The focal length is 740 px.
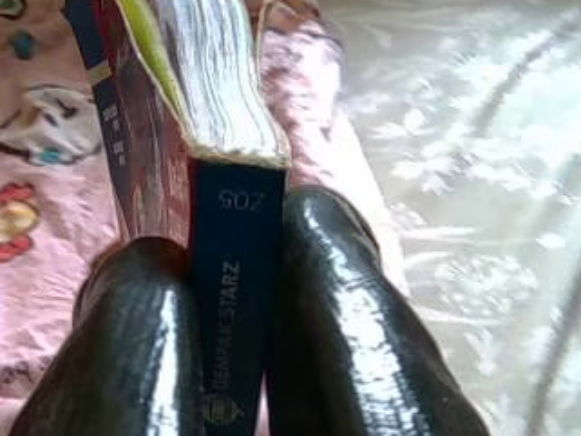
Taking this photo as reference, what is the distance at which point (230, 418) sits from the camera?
0.089 meters

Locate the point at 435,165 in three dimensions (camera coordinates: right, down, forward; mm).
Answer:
(155, -55, 824)

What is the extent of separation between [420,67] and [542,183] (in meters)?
0.289

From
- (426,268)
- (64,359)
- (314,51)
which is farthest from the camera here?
(314,51)

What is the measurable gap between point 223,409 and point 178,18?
62mm

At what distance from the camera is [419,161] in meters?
0.831

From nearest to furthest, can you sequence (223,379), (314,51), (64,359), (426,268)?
1. (64,359)
2. (223,379)
3. (426,268)
4. (314,51)

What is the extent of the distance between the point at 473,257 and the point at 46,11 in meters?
0.775

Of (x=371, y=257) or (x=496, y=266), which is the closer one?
(x=371, y=257)

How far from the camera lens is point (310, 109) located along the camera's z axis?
0.797 m

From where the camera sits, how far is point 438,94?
95.1 centimetres

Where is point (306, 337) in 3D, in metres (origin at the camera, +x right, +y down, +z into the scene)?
(0.001, 0.011, 0.068)

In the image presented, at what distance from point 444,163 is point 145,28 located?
2.411 feet

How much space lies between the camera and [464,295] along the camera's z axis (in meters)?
0.655

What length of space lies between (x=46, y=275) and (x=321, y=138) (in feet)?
1.012

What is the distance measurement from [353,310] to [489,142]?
827 millimetres

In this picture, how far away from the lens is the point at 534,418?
1.789ft

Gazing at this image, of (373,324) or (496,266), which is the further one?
(496,266)

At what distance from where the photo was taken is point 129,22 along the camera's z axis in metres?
0.123

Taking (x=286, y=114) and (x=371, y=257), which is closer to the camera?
(x=371, y=257)

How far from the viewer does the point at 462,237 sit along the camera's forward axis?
0.721 m

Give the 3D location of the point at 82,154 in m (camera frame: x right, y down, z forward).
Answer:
(-0.241, -0.073, 0.820)

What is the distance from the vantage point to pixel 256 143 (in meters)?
0.082
